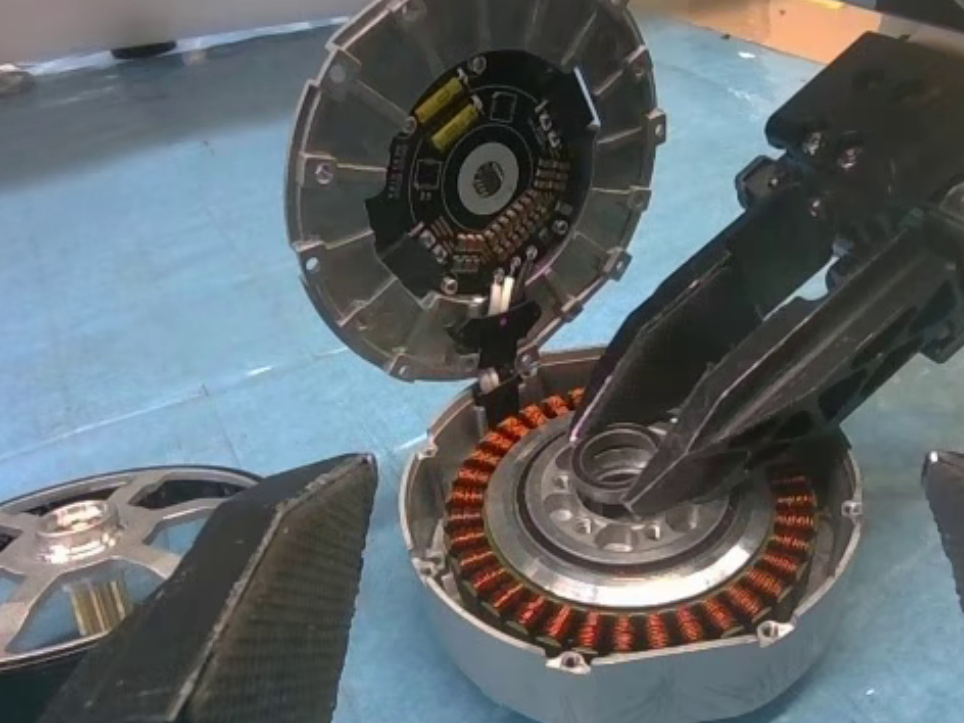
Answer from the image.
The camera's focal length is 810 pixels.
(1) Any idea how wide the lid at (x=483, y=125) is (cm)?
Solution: about 8.6 cm
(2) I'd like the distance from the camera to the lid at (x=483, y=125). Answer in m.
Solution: about 0.163 m
